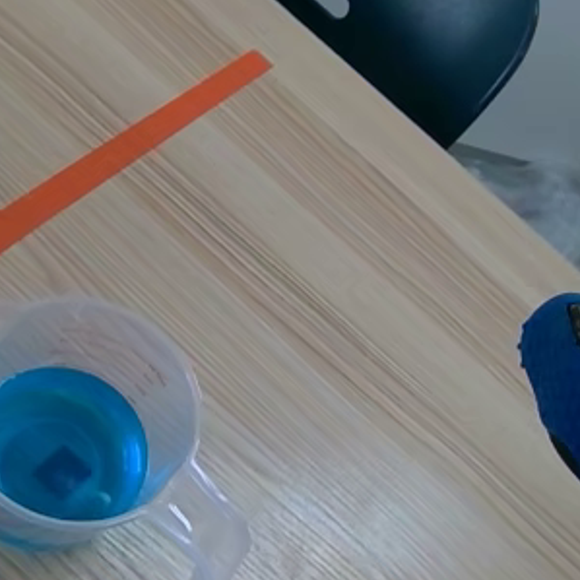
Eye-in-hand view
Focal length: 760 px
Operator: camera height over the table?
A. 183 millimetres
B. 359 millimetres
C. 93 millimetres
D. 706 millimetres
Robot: B
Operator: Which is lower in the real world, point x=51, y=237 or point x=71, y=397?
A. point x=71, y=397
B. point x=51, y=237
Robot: B
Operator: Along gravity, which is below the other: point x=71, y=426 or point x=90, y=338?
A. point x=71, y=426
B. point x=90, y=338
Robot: A
